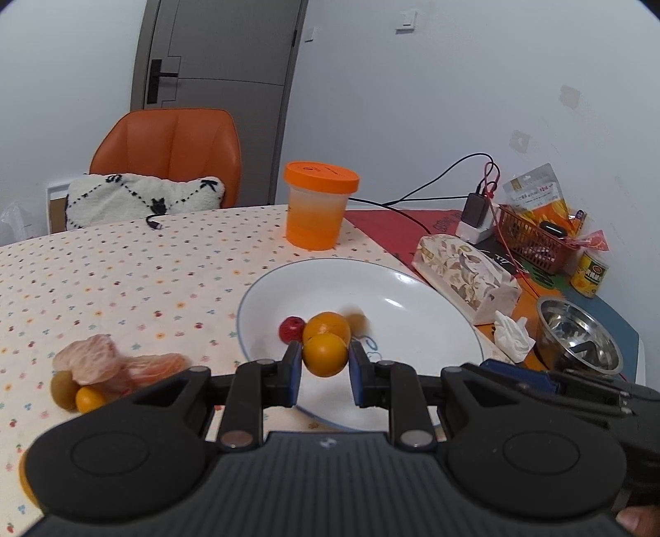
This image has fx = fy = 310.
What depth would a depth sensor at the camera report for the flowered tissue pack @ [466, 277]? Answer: 33.8 cm
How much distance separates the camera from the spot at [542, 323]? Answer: 28.0 cm
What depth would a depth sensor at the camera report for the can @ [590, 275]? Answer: 48.2 cm
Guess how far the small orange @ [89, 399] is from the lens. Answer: 14.6 cm
